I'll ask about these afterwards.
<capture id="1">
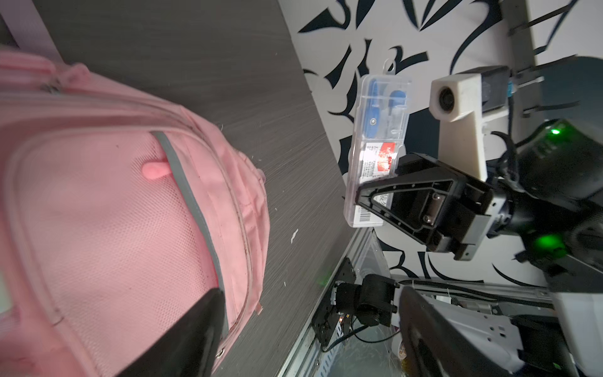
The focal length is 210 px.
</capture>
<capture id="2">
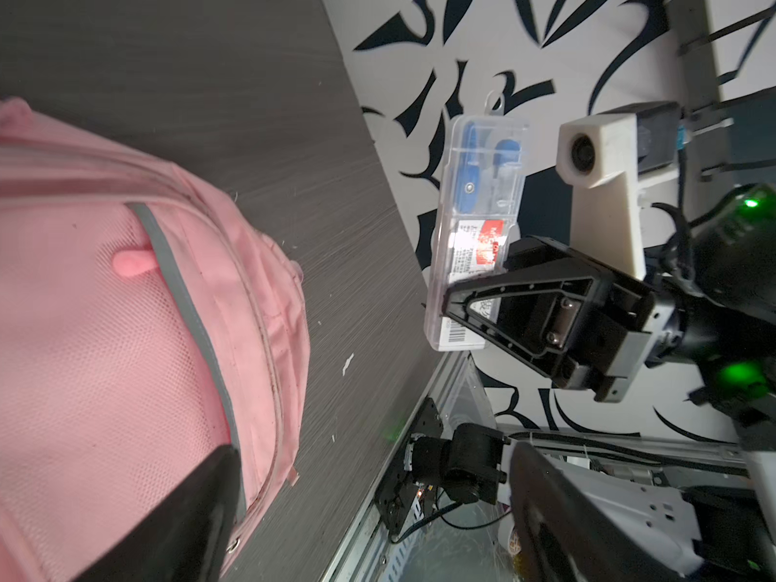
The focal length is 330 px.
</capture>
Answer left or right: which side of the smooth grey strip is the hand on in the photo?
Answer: right
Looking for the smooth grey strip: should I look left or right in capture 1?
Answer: left
